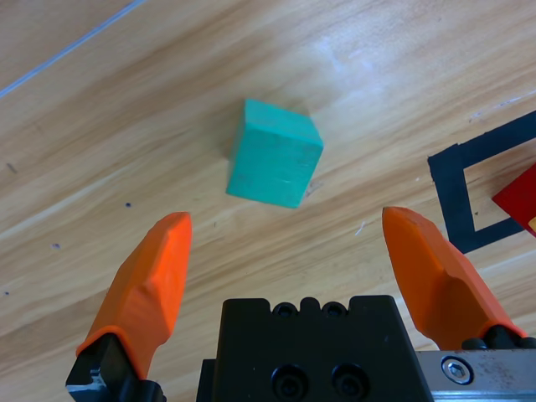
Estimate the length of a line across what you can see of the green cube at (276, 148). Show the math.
Real size ≈ 5.4 cm
Opposite edges: (260, 202), (288, 111)
Size in pixels = √((288 - 260)² + (202 - 111)²) = 95 px
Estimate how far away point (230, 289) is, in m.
0.27
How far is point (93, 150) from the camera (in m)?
0.20
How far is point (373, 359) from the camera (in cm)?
6.4
